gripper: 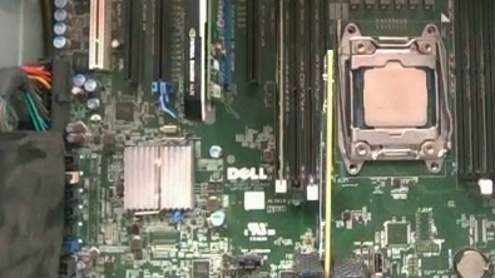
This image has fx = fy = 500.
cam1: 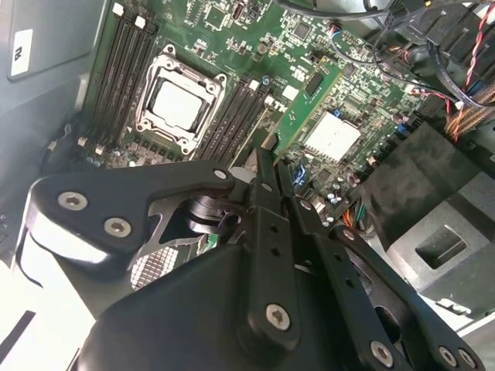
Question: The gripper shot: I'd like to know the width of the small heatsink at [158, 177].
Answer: 4.5 centimetres.

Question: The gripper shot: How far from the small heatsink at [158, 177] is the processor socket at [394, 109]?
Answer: 16.2 centimetres.

